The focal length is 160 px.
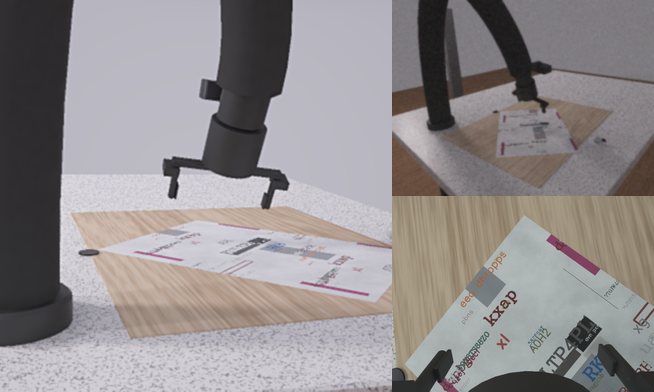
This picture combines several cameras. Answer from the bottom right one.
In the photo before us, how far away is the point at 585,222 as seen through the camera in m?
0.161

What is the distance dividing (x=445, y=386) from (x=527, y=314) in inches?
4.54

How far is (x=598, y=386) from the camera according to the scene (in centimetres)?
14.6

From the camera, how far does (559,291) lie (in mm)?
158

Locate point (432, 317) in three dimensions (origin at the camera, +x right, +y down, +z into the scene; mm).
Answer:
(-99, 26, 172)

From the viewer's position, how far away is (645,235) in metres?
0.153

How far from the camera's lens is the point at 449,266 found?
17.5 cm

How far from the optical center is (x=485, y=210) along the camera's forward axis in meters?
0.176

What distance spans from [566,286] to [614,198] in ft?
0.337

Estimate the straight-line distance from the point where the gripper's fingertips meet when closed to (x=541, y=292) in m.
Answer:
0.068

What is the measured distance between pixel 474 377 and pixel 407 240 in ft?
0.576

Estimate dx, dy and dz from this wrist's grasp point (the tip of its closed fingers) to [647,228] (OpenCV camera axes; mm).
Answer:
(121, -107, 43)

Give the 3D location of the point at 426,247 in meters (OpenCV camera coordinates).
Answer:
(-0.112, -0.054, 0.180)

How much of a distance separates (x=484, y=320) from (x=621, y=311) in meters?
0.136

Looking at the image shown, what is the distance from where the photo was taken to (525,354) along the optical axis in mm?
156

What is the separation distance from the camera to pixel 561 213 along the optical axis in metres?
0.165

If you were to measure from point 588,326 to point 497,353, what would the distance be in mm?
95

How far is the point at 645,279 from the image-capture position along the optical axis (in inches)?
5.88

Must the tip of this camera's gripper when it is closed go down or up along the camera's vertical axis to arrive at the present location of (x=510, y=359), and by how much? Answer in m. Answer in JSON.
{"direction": "down", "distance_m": 0.024}

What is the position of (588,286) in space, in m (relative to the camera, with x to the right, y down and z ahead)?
(0.065, -0.007, 0.155)

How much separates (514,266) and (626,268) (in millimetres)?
111
